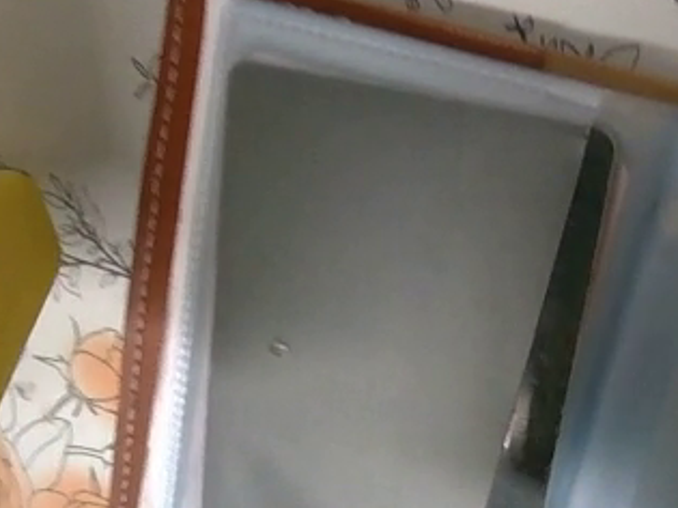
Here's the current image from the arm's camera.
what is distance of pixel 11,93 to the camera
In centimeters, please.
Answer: Around 15.7 cm.
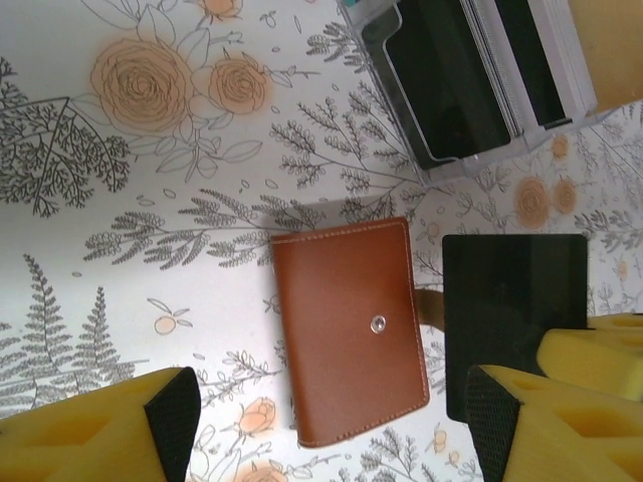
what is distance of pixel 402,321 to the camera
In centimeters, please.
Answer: Around 20.4 cm.
